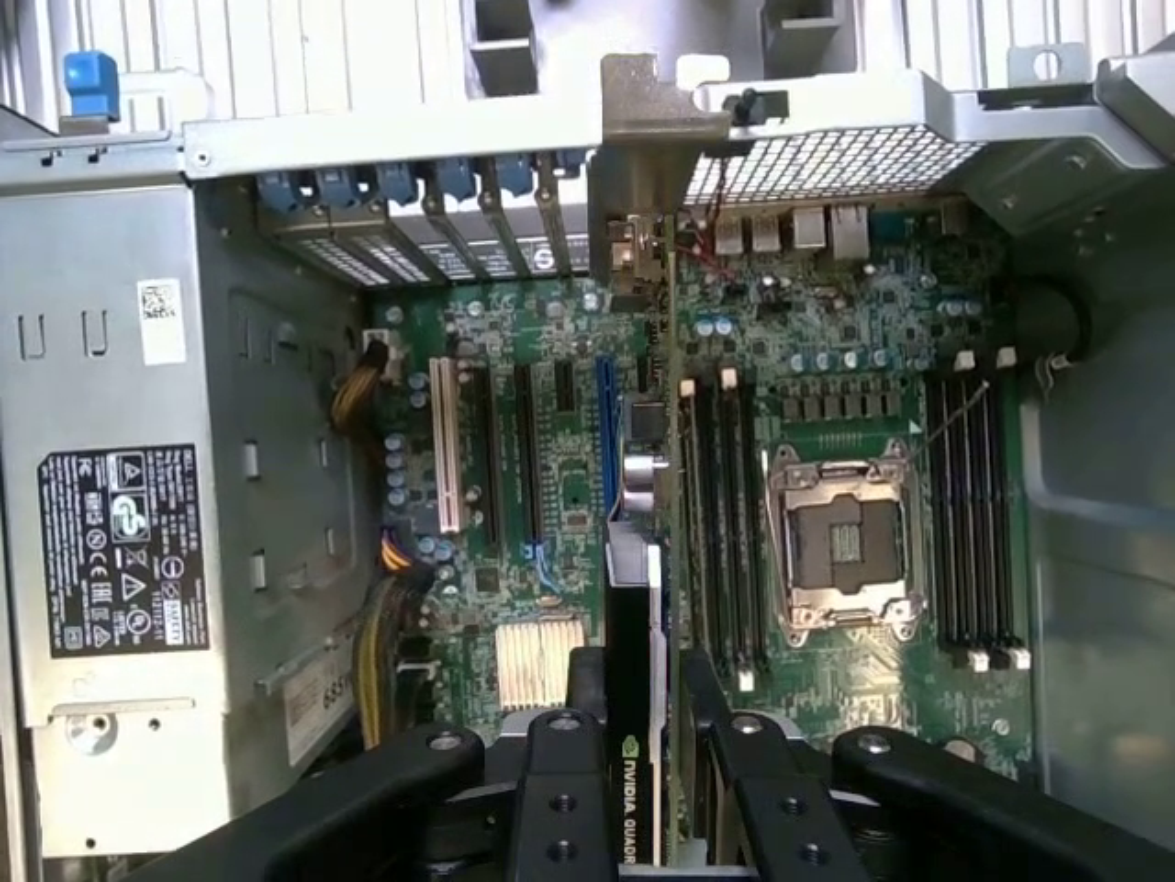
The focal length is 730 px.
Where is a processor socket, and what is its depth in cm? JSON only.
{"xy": [838, 513], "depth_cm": 36.2}
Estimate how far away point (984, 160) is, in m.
0.28
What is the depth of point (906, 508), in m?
0.36
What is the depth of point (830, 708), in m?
0.37
